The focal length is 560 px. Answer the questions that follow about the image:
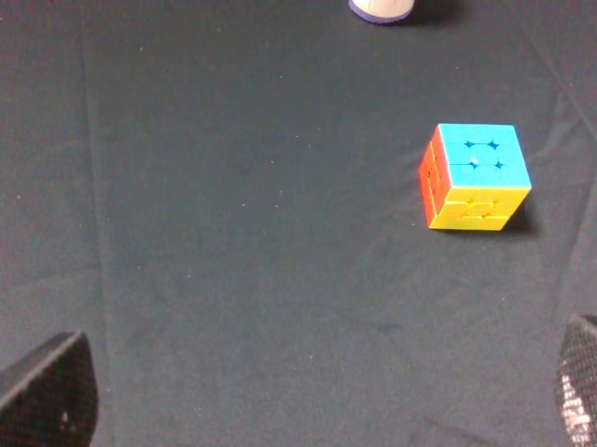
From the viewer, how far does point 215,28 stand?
0.509m

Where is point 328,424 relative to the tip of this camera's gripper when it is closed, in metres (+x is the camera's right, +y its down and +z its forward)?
(0.012, 0.087, 0.214)

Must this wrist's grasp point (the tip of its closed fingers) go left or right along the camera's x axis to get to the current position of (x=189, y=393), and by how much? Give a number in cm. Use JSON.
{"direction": "left", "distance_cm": 7.1}

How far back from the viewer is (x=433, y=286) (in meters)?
0.394

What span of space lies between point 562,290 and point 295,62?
283mm

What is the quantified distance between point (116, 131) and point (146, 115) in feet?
0.090

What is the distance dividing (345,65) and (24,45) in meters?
0.270

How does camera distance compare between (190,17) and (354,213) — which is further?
(190,17)

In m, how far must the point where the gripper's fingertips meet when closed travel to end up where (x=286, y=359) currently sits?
0.238

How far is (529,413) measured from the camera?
0.355 m

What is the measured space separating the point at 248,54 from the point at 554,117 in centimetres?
27.1

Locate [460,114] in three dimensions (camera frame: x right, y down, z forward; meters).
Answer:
(0.134, -0.096, 0.485)

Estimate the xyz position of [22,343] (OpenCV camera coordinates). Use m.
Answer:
(-0.169, 0.070, 0.344)

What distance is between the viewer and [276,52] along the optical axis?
50.1cm

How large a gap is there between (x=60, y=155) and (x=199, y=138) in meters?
0.101

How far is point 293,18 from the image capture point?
527 mm

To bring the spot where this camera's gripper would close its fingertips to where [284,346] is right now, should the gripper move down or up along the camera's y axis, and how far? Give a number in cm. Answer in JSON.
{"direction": "down", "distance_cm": 4.6}

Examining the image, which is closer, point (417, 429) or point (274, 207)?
point (417, 429)

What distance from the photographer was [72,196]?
1.316 feet

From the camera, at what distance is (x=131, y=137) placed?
43.4 centimetres

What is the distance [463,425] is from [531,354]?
7.1cm

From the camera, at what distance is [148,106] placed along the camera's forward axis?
17.80 inches

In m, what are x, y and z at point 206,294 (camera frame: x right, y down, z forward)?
(-0.064, 0.045, 0.373)

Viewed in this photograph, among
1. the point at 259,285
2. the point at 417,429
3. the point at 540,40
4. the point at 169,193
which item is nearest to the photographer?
the point at 417,429

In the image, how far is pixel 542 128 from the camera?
1.594 ft

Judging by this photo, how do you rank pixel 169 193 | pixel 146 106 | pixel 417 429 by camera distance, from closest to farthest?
1. pixel 417 429
2. pixel 169 193
3. pixel 146 106

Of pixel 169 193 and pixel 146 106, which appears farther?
pixel 146 106
